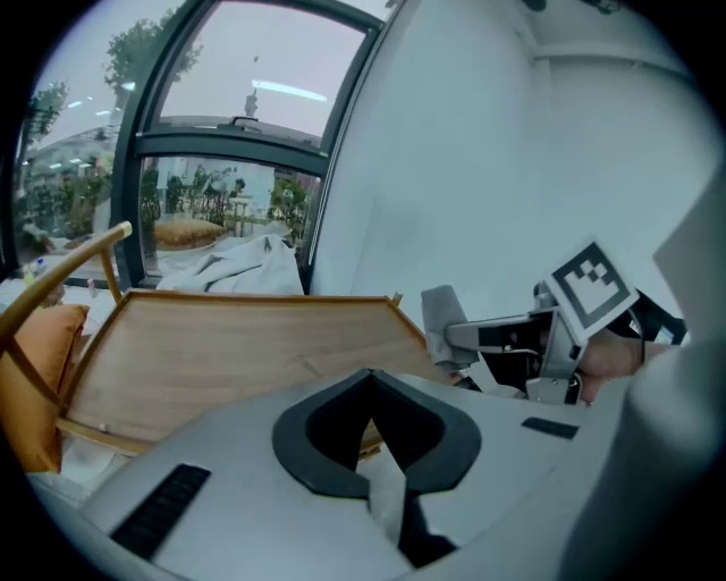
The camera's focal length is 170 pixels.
Input: Seen from the camera, which is farther off, the spot at pixel (x=479, y=241) or the spot at pixel (x=415, y=157)?
[A] the spot at pixel (x=479, y=241)
[B] the spot at pixel (x=415, y=157)
Output: B
Input: Seen from the camera, which is farther off, the spot at pixel (x=385, y=199) or the spot at pixel (x=442, y=375)?
[A] the spot at pixel (x=385, y=199)
[B] the spot at pixel (x=442, y=375)
Output: A
Input: Seen from the camera, which is farther off, the spot at pixel (x=401, y=157) or the spot at pixel (x=322, y=405)?
[A] the spot at pixel (x=322, y=405)
[B] the spot at pixel (x=401, y=157)
Output: B
